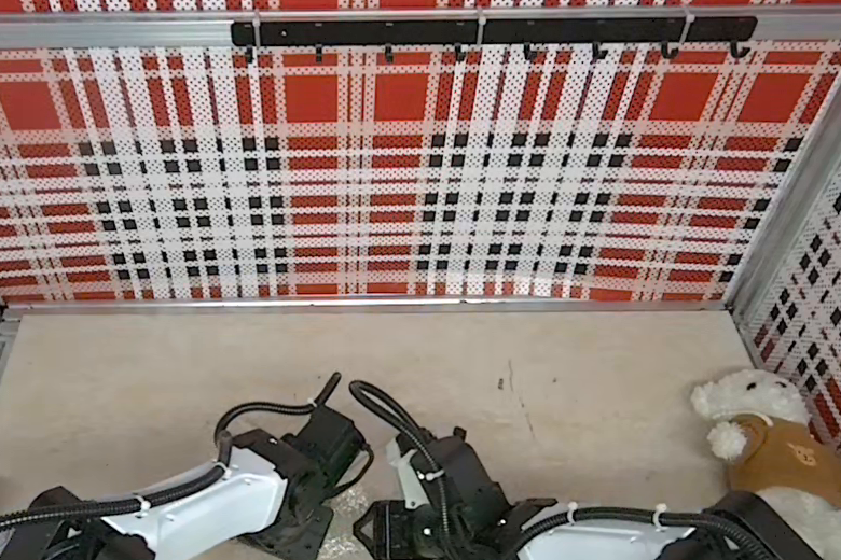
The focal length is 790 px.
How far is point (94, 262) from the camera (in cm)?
122.9
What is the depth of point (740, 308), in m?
1.239
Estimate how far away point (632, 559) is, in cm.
56.8
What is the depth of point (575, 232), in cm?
119.3
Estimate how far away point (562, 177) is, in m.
1.115
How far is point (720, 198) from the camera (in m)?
1.131
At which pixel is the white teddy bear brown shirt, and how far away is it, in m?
(759, 423), 0.980 m
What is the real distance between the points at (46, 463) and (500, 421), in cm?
62.1
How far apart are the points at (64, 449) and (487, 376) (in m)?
0.604
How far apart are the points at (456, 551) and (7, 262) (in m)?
0.846
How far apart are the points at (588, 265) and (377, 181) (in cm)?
37.2
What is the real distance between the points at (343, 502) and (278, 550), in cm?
16.0
